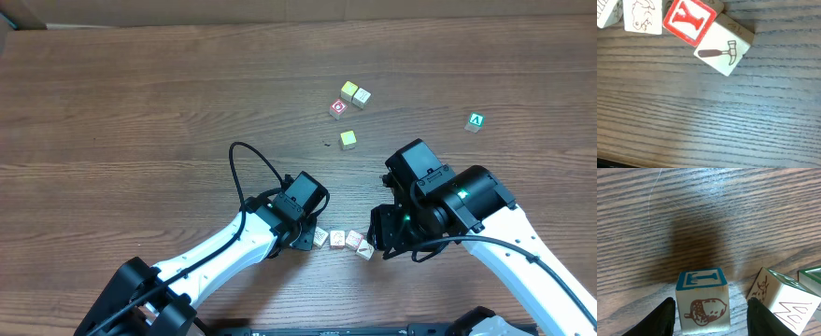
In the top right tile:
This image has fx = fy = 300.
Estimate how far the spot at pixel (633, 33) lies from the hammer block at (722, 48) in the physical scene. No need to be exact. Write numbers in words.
Nine centimetres
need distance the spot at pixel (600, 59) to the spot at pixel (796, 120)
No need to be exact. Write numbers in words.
Eighteen centimetres
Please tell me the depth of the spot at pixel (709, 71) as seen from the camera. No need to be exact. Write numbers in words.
Twenty-five centimetres
